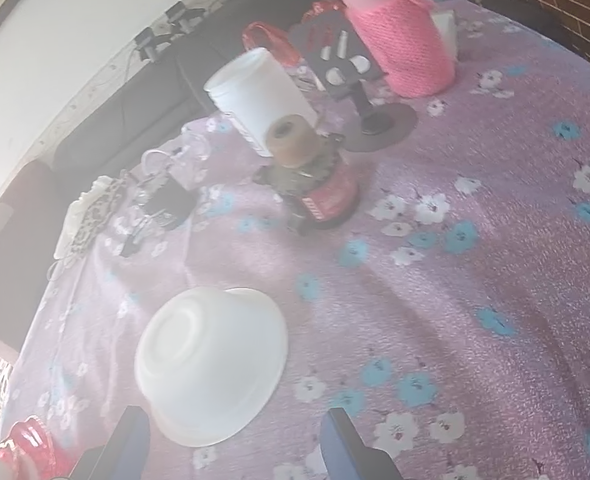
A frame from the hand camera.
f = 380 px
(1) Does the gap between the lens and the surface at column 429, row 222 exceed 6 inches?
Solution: Yes
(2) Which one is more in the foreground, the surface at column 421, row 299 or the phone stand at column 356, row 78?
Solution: Looks like the surface at column 421, row 299.
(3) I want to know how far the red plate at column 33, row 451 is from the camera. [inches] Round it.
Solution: Close to 9 inches.
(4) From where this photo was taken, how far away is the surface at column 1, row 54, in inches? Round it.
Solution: 50 inches or so.
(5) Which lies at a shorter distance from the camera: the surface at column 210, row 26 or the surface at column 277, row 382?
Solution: That's the surface at column 277, row 382.
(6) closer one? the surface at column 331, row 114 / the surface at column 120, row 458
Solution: That's the surface at column 120, row 458.
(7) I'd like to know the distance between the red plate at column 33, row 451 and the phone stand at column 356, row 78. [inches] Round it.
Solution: Roughly 18 inches.
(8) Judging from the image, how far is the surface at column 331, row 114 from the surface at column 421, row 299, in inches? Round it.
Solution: Approximately 11 inches.
